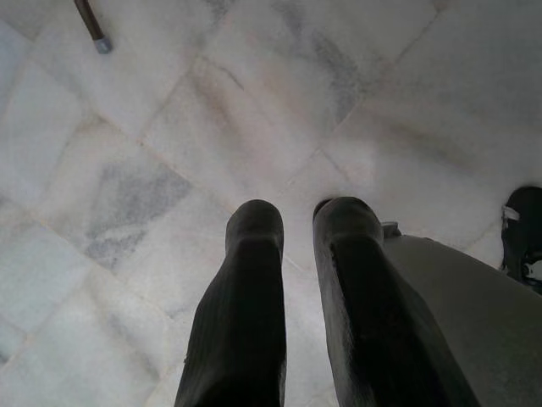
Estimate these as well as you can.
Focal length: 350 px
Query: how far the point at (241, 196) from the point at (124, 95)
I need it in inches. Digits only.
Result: 10.8
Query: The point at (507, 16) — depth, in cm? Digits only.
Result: 54.5
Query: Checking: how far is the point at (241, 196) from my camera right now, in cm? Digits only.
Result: 60.3
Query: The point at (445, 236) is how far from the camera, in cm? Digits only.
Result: 57.4
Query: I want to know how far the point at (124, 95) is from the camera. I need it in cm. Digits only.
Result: 60.3
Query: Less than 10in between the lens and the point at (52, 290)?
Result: No
